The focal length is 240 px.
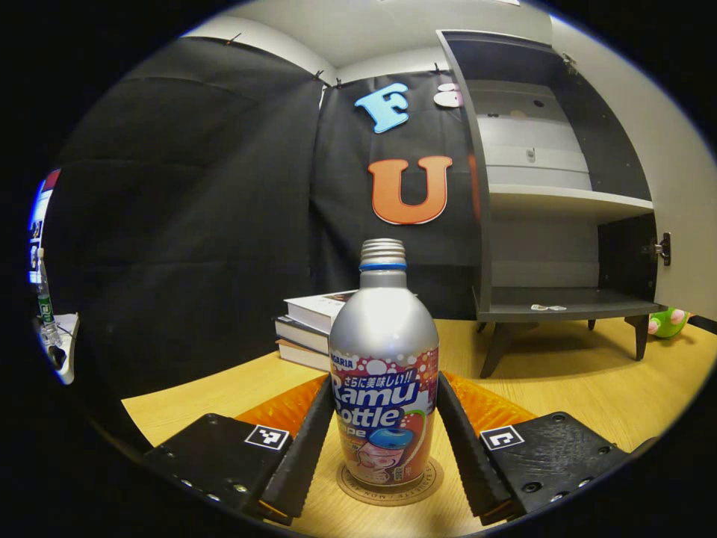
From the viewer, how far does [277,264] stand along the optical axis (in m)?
0.830

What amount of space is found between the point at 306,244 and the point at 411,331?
82.8 cm

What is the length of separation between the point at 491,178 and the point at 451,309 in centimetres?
47.0

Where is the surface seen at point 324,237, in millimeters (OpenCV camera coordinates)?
(-131, -136, 897)

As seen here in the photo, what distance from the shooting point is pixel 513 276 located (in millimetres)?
490

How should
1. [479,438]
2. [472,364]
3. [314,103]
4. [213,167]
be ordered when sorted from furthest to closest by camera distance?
[314,103] → [213,167] → [472,364] → [479,438]

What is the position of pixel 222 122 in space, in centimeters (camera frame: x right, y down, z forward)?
(-56.0, -63.4, 64.5)

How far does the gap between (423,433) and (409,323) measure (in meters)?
0.079

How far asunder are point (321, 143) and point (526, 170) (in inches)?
31.34

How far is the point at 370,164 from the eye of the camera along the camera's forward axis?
84.9cm

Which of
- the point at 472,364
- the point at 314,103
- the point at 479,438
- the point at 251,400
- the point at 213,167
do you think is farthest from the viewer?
the point at 314,103

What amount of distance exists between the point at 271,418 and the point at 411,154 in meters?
0.934

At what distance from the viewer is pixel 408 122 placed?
81.1 cm

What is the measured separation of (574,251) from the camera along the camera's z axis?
40.1cm

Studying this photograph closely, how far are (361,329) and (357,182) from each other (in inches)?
33.39

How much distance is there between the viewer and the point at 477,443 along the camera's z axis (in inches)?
2.35

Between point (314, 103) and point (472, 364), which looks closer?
point (472, 364)

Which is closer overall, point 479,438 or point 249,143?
point 479,438

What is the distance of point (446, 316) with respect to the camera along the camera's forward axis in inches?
28.59

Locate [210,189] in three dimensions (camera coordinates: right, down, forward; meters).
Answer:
(-0.525, -0.307, 0.678)

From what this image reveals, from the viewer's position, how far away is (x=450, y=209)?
2.322 feet

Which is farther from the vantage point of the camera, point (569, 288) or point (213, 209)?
point (213, 209)

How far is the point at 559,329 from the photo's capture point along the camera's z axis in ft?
1.486
